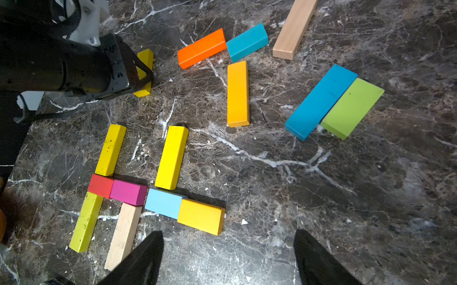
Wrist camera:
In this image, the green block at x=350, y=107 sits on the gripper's right.
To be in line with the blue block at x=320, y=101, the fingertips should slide 11 cm to the right.
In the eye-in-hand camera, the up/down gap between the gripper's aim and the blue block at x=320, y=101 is 5 cm up.
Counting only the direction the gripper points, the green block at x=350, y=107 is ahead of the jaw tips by 12 cm.
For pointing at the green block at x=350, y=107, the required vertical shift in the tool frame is up.
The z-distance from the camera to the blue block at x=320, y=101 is 19 cm.
